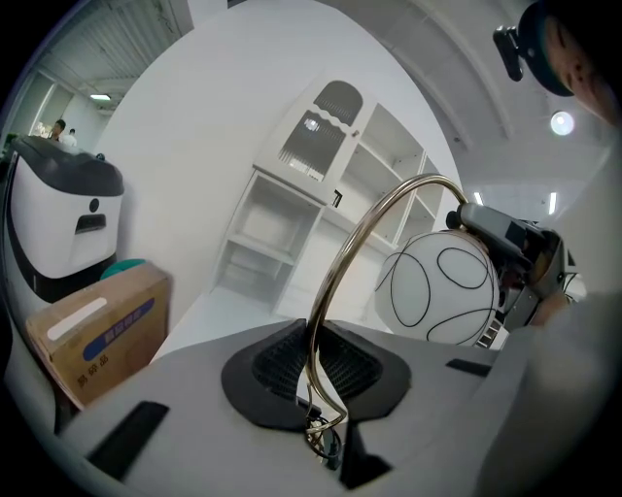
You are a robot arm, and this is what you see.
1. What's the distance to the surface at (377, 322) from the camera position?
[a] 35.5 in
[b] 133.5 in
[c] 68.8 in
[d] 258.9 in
a
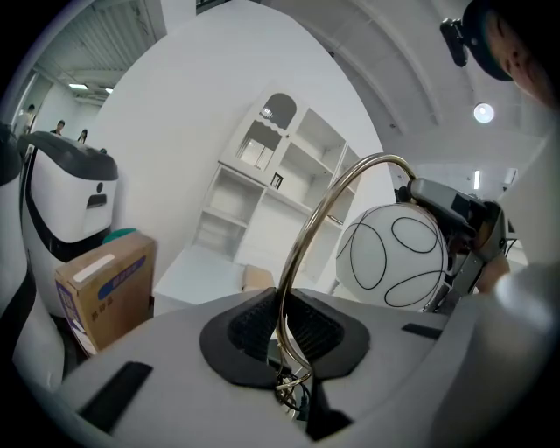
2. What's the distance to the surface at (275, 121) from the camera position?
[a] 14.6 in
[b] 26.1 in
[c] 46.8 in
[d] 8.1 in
b
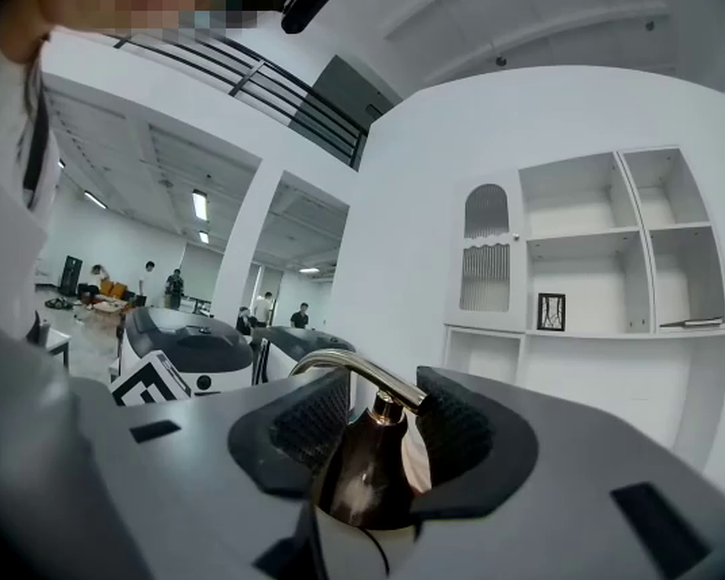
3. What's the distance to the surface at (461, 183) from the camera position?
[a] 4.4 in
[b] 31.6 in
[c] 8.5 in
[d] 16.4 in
b
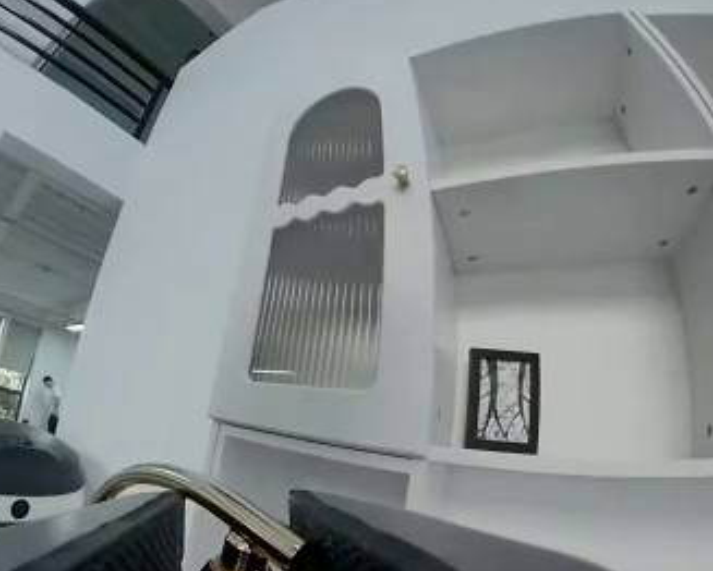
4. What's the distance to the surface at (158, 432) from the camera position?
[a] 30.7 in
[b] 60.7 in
a
